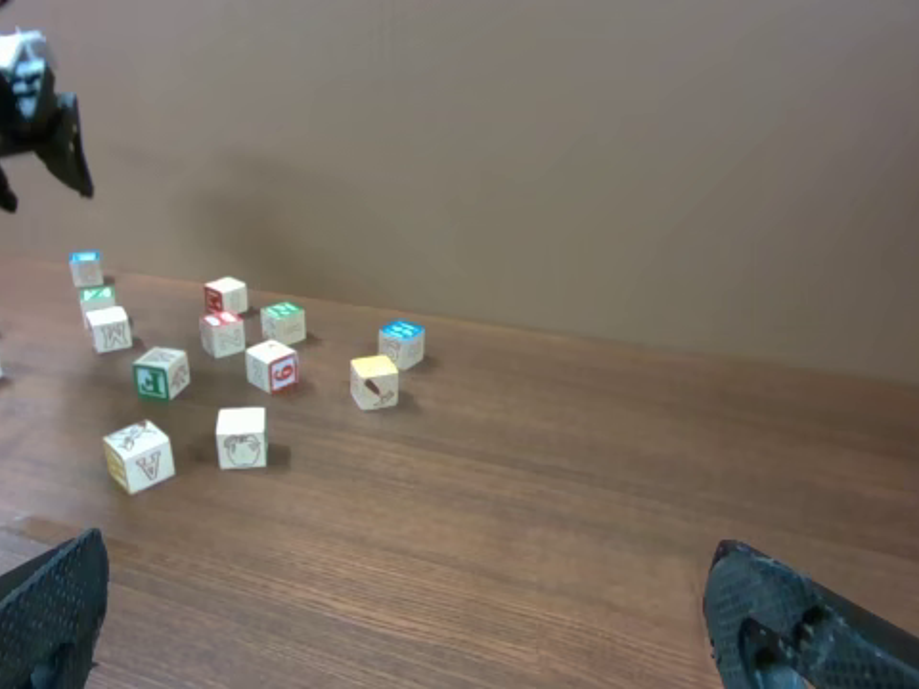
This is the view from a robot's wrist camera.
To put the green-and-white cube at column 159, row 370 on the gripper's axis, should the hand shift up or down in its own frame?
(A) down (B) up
A
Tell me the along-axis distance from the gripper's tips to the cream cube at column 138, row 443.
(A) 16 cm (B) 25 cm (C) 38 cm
B
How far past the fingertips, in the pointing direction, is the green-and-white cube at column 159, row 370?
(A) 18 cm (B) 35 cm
B
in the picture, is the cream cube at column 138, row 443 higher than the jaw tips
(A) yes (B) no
A
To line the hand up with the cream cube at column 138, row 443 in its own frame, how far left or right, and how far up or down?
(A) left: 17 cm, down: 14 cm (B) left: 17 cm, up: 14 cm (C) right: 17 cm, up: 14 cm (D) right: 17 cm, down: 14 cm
A
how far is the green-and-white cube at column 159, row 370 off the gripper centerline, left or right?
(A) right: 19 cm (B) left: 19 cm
B
